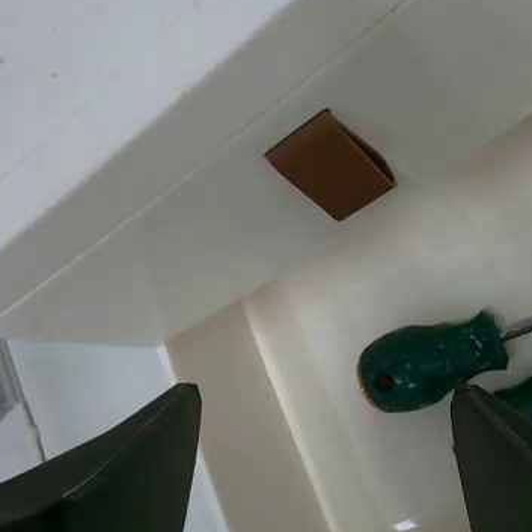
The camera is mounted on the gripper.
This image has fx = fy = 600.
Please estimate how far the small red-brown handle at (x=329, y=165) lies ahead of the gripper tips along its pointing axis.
0.05 m or so.
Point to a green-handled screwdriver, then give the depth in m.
(x=434, y=363), 0.23 m
